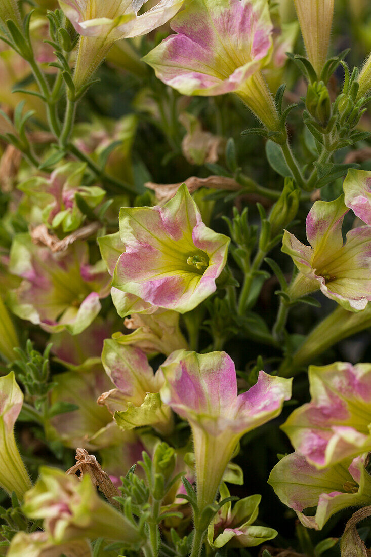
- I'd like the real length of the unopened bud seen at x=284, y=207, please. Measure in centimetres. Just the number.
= 2.2
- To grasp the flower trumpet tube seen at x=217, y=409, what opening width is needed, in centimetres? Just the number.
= 4.7
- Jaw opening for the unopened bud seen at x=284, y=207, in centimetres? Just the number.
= 0.9
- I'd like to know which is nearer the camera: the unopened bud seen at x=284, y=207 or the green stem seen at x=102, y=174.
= unopened bud
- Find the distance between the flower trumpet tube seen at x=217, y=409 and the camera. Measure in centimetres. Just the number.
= 25.6
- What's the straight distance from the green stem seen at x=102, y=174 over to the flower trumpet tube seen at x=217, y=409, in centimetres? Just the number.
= 13.7
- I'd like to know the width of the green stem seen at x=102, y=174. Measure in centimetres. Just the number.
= 0.3
